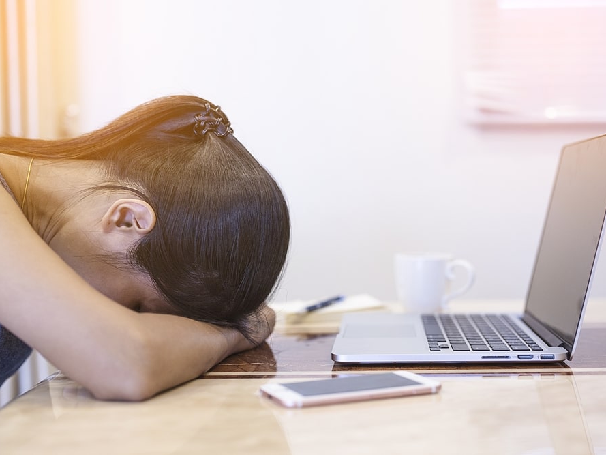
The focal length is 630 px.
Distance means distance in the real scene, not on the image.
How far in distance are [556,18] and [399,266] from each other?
32.5 inches

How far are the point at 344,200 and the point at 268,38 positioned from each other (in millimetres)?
458

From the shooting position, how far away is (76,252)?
0.78 m

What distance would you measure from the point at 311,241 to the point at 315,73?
16.9 inches

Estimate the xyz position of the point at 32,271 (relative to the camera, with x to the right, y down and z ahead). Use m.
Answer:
(-0.25, 0.04, 0.58)

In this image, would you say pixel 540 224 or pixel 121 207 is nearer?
pixel 121 207

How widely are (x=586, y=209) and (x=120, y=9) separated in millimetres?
1300

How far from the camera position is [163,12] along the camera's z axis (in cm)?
163

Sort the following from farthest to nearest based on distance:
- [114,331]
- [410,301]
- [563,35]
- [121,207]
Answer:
[563,35] > [410,301] > [121,207] > [114,331]

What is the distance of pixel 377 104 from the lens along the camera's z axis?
1.60 metres

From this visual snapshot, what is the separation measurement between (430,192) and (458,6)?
0.46 metres

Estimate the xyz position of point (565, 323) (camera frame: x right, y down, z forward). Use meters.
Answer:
(0.31, 0.11, 0.75)

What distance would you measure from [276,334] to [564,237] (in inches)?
17.7

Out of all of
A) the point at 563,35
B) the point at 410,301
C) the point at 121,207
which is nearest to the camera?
the point at 121,207

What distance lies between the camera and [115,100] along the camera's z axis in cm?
165

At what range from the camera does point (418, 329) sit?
0.88 m

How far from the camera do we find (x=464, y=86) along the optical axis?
61.4 inches

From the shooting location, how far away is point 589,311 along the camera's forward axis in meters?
1.11

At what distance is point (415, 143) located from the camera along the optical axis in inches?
63.0

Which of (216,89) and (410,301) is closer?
(410,301)

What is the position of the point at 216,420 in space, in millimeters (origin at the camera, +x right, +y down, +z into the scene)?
(-70, 157, 513)

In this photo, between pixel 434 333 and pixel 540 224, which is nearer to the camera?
pixel 434 333

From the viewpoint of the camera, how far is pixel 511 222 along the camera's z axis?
63.0 inches
